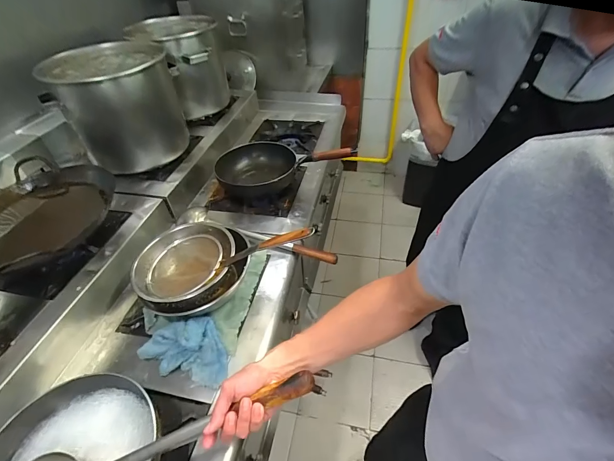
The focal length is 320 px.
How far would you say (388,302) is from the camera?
46.0 cm

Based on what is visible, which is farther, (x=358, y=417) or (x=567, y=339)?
(x=358, y=417)

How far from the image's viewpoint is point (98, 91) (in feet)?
2.973

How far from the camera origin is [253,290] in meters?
0.816

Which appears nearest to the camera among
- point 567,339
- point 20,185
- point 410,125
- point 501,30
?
point 567,339

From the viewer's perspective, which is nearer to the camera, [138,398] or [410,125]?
[138,398]

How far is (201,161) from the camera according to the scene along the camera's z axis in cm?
127.4

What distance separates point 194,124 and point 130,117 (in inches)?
11.91

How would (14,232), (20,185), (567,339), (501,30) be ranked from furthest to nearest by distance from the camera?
(20,185) → (14,232) → (501,30) → (567,339)

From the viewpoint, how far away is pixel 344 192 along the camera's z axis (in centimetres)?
234.7

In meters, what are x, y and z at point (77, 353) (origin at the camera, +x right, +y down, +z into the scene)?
(-0.524, 0.280, 0.714)

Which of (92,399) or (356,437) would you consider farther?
(356,437)

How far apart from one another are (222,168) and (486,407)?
1.012 metres

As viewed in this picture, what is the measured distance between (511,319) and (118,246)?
0.906 m

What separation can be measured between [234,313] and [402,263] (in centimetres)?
135.3

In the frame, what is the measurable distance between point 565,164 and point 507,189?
0.038 m

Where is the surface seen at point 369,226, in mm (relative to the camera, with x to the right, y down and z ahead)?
(406, -27, 2067)

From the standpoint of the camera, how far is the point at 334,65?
2038mm

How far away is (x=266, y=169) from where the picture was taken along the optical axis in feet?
3.900

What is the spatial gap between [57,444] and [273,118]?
1.414 meters

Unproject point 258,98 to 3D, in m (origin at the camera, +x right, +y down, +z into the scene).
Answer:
(-0.250, -0.682, 1.637)

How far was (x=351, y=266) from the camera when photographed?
6.129ft

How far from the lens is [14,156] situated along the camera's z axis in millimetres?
882
